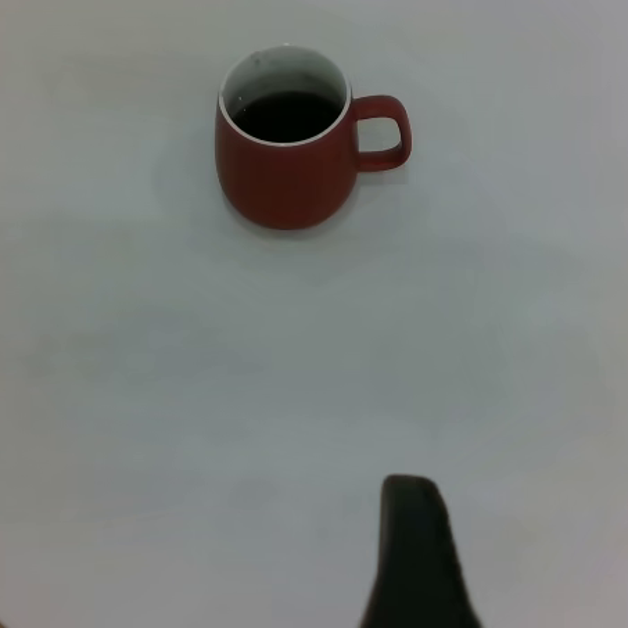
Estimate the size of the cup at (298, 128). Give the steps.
Real size ≈ 10.9 cm
Opposite edges: (247, 57), (347, 197)
Size in pixels = √((347 − 247)² + (197 − 57)²) = 172 px
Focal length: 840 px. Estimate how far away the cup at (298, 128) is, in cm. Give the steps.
Depth = focal length × real size ÷ size in pixels = 840 × 10.9 ÷ 172 = 53.2 cm
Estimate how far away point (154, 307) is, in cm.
53.7
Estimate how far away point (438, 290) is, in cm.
53.9
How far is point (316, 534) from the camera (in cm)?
46.4
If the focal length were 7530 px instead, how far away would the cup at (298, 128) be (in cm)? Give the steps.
Depth = focal length × real size ÷ size in pixels = 7530 × 10.9 ÷ 172 = 477.2 cm
